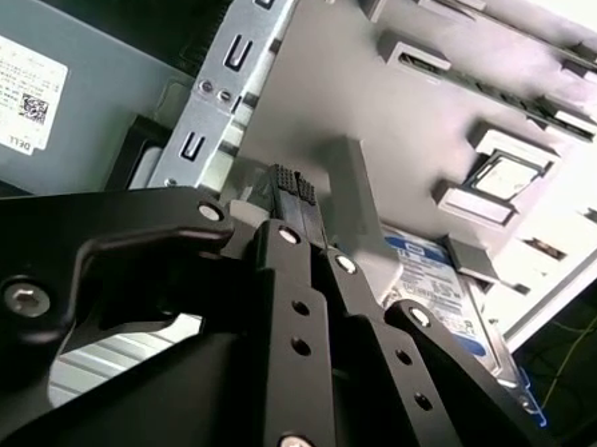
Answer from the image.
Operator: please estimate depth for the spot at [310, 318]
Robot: roughly 0.094 m
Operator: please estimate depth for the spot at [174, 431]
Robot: roughly 0.068 m
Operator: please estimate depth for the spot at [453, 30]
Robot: roughly 0.333 m
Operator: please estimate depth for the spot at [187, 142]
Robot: roughly 0.189 m
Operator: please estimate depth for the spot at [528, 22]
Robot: roughly 0.331 m
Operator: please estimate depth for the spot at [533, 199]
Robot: roughly 0.397 m
